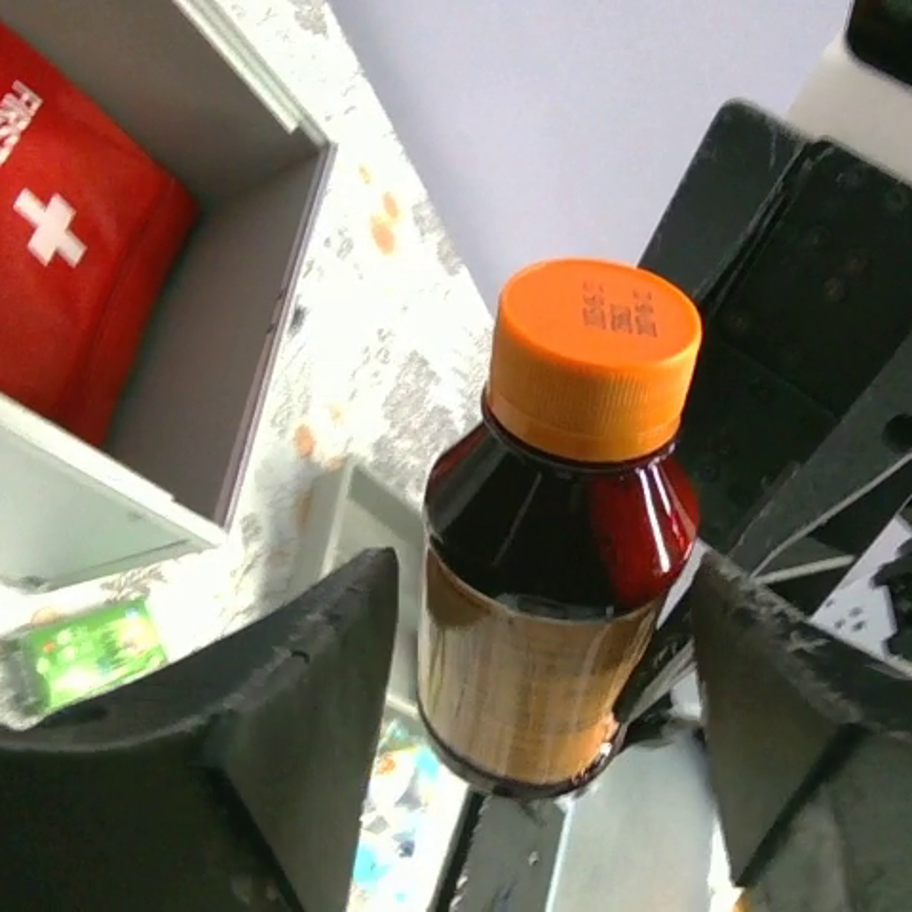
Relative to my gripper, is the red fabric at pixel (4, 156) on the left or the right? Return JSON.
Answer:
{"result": "left"}
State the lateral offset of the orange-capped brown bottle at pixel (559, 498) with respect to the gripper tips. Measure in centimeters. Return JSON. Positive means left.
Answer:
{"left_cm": -0.4}
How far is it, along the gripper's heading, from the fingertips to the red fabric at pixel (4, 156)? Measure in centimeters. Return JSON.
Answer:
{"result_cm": 25.1}
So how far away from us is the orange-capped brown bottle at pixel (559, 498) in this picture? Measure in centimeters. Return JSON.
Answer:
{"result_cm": 11.5}
